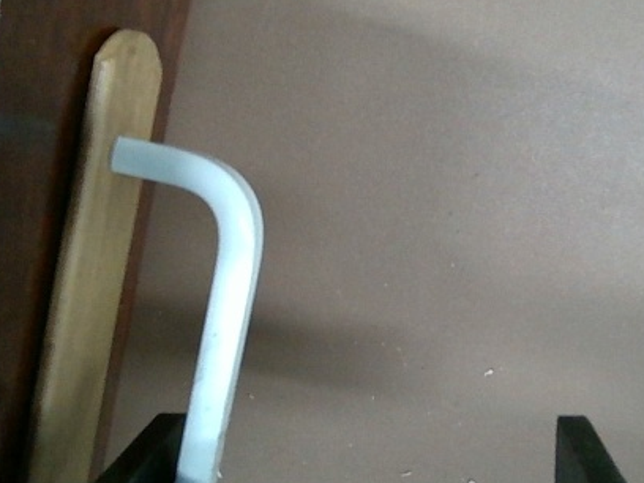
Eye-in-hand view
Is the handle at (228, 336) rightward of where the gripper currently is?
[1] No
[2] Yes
[1]
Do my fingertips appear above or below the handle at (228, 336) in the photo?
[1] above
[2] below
[2]
